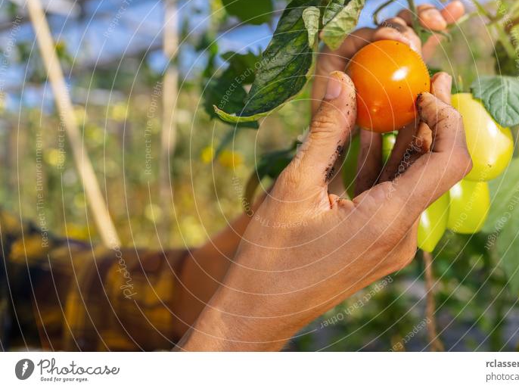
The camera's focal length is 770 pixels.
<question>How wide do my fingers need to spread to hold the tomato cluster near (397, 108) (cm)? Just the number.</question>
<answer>9.7</answer>
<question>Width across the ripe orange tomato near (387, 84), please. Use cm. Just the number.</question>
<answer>4.7</answer>
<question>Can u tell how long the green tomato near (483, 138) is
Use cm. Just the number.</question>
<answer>5.5</answer>
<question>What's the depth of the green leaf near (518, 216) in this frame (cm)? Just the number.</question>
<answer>55.8</answer>
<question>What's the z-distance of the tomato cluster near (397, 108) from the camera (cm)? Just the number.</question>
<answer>45.7</answer>
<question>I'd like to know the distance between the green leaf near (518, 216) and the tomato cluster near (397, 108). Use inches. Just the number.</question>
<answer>6.2</answer>
